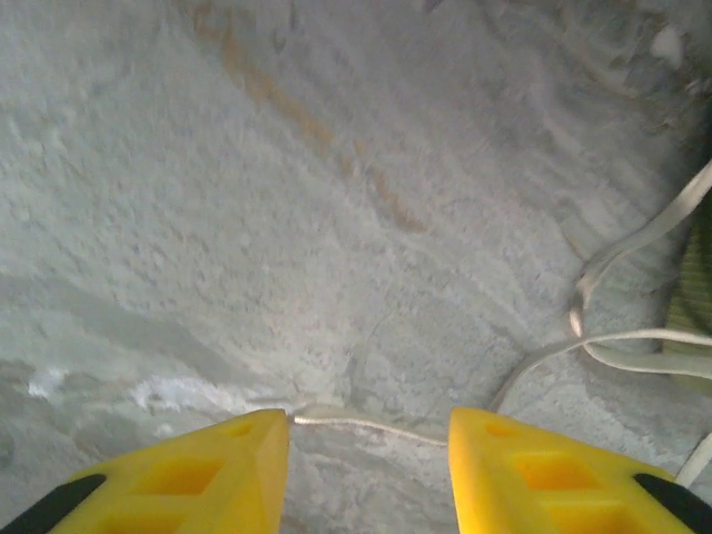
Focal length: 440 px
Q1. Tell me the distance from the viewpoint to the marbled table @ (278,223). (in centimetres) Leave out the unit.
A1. 16.7

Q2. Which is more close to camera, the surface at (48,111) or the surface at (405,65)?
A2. surface at (48,111)

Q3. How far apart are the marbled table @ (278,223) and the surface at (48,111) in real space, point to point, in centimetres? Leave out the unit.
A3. 8.2

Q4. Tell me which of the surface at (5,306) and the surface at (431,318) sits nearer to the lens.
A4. surface at (5,306)

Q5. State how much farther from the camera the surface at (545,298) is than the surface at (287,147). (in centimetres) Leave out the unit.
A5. 4.9

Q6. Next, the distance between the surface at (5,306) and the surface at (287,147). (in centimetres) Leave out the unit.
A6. 10.9

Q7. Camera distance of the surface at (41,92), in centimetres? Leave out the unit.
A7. 13.8

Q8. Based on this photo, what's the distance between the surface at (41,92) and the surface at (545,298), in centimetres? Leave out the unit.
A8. 21.9

